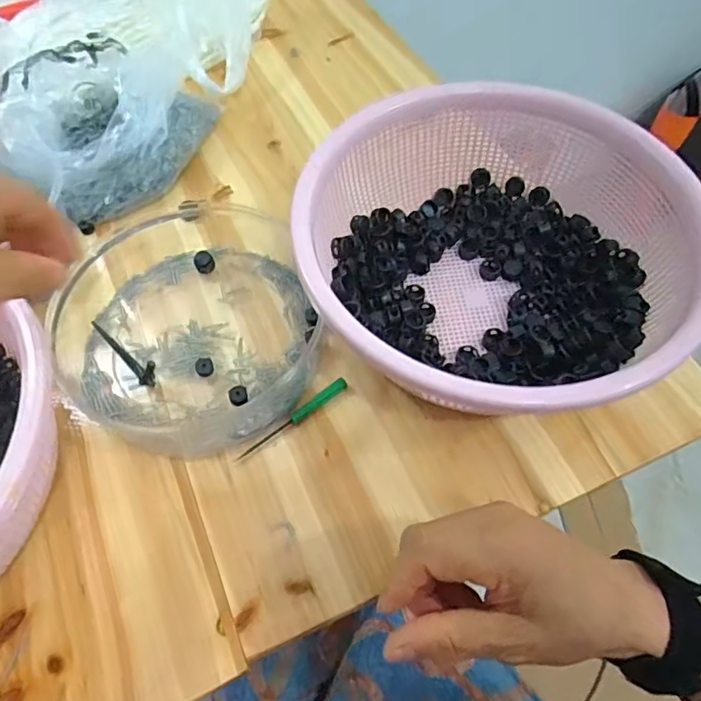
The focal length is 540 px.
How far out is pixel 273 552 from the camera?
14.05 inches

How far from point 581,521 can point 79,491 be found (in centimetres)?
99.9

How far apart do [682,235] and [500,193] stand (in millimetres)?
159

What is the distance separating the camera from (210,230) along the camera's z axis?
0.511 m

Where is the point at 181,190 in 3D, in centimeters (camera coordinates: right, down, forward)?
(-16.6, -15.6, 53.2)

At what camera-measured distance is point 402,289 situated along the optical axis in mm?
448

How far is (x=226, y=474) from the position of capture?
38.4 centimetres

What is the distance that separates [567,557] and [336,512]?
0.158 m

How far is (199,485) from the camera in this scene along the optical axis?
38.2 centimetres

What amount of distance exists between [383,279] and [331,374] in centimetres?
8.9

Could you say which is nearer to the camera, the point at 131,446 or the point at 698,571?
the point at 131,446

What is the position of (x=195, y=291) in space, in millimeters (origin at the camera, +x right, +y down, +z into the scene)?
(-133, -50, 465)

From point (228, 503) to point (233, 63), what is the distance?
462mm

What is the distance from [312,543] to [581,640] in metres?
0.172

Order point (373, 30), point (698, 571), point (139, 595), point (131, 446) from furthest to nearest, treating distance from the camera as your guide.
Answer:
point (698, 571) → point (373, 30) → point (131, 446) → point (139, 595)

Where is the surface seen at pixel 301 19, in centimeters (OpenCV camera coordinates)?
(-6.2, -42.0, 69.0)

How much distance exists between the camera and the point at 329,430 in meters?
0.400

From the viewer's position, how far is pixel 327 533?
0.361 metres

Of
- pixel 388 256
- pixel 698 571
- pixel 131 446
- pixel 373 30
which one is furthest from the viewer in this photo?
pixel 698 571

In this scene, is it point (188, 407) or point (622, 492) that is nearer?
point (188, 407)

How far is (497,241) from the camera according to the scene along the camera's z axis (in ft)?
1.535

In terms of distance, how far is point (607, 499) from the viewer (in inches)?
44.79

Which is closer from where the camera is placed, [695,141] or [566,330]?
[566,330]
